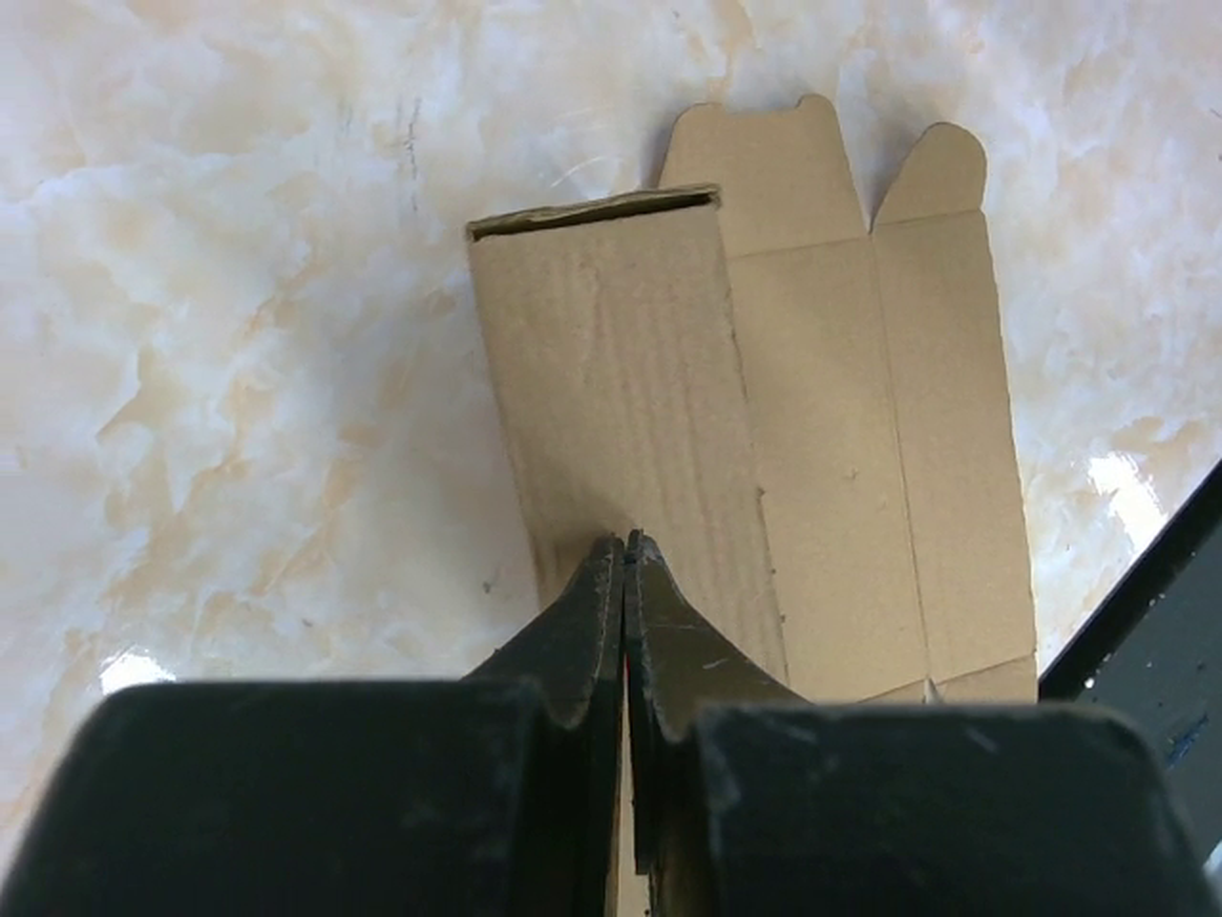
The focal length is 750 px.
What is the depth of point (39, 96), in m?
0.191
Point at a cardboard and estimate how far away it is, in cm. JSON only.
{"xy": [604, 297], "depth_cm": 14.4}
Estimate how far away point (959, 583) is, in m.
0.292
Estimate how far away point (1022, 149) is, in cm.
28.4
